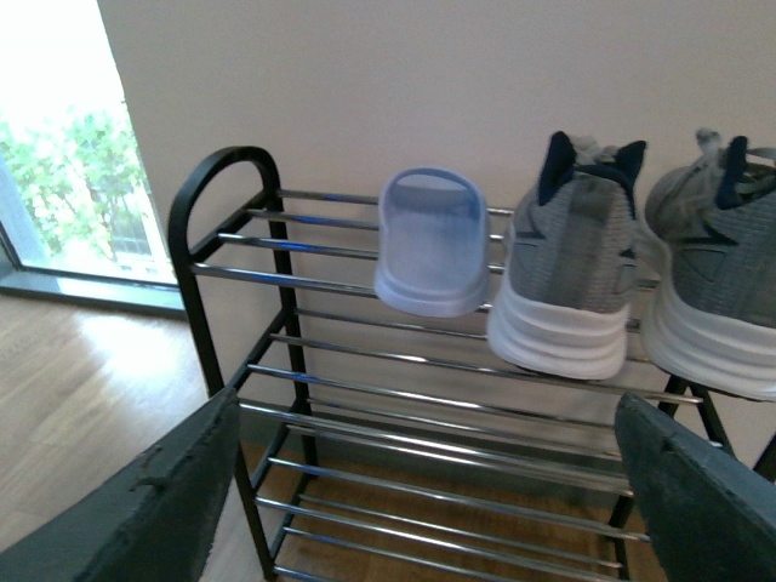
What lateral correction lines the TCP up with the grey sneaker at (561, 306)? A rough figure will do. Say it as you would aloud.
Answer:
Right by eight centimetres
What's the along-axis gap between the gripper tips and the grey sneaker at (561, 306)? A rough figure will do. Say it as you would aloud.
Answer:
Fourteen centimetres
